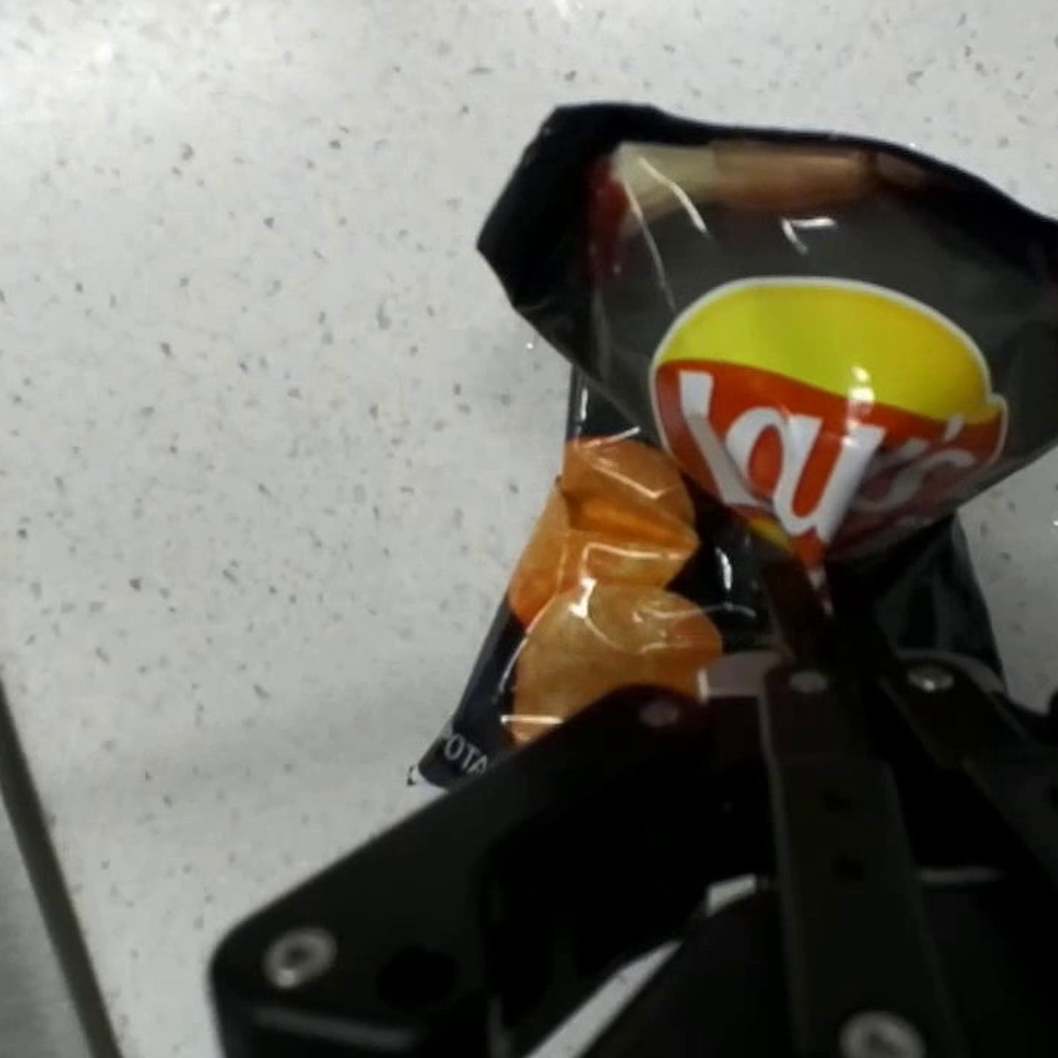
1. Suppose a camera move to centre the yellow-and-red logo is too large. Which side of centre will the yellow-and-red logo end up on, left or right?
Left
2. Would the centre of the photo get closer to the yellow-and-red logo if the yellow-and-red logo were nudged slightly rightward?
No
